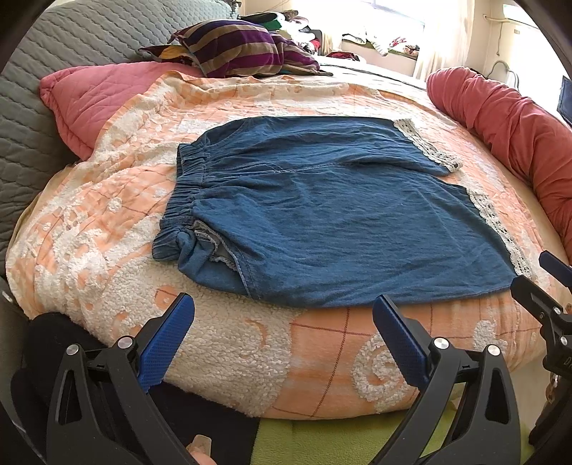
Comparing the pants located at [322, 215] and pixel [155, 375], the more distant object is the pants located at [322, 215].
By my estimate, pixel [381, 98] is 565 mm from the camera.
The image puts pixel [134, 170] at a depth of 286 mm.
